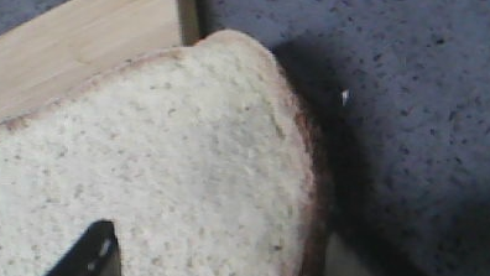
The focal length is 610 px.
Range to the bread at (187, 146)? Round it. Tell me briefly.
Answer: That's 19 centimetres.
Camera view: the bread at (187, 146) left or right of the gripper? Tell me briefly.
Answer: Confirmed: left.
